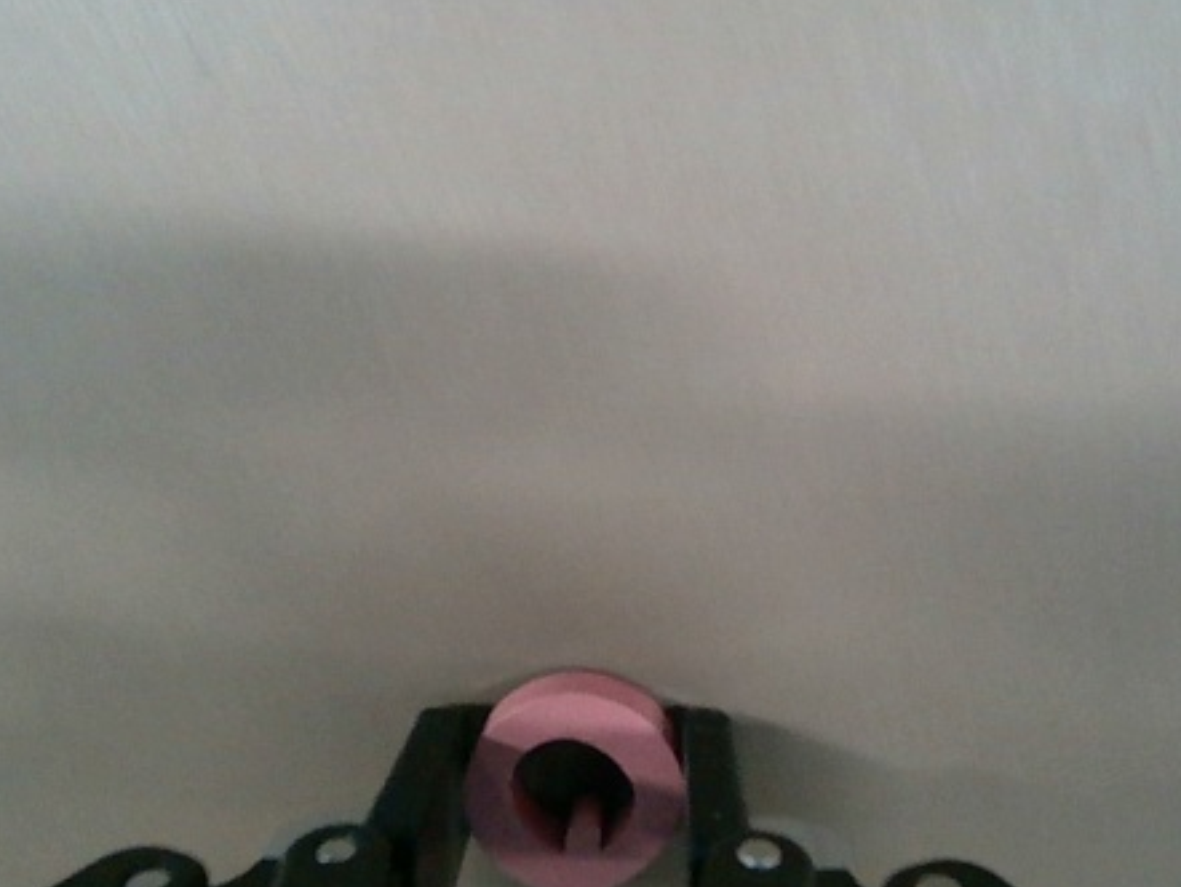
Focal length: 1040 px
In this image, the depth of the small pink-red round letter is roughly 14.5 centimeters.
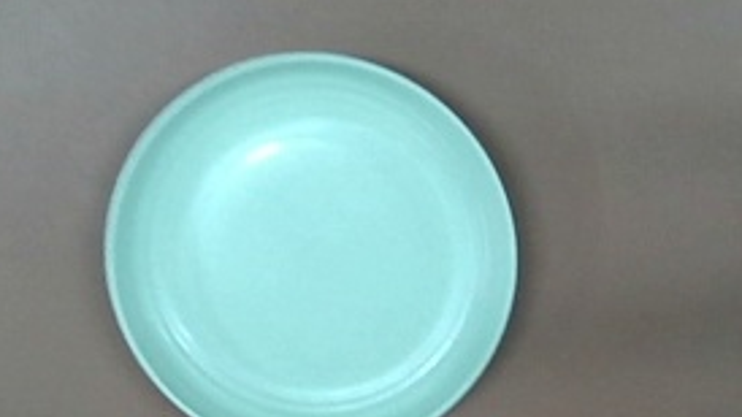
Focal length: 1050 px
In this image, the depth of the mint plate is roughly 53.1 centimeters.
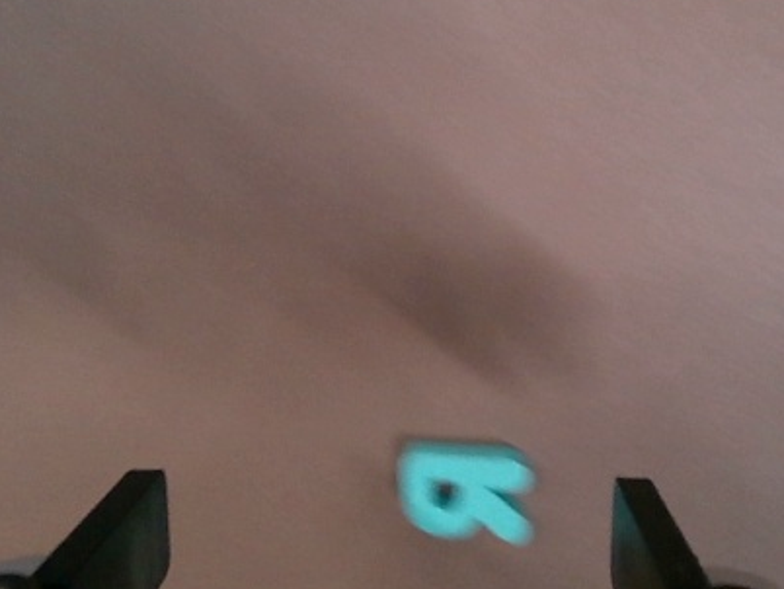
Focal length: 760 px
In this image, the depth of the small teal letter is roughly 21.2 centimeters.
